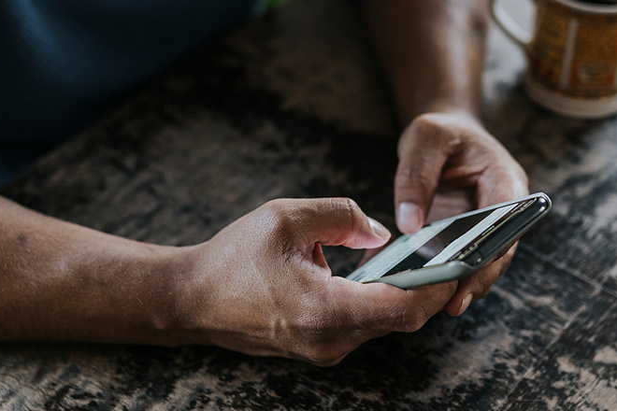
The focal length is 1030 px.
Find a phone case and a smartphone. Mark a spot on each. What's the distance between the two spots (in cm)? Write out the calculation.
Phone case: at (477, 254), depth ≈ 58.9 cm
Smartphone: at (453, 246), depth ≈ 62.6 cm
Offset in the image plane ≈ 1.0 cm
Depth offset = 62.6 - 58.9 = 3.7 cm
Straight-line distance = √(offset in the image plane² + depth offset²) = √(1.0² + 3.7²) = 3.8 cm
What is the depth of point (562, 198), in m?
0.819
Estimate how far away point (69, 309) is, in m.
0.694
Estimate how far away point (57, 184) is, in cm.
84.5
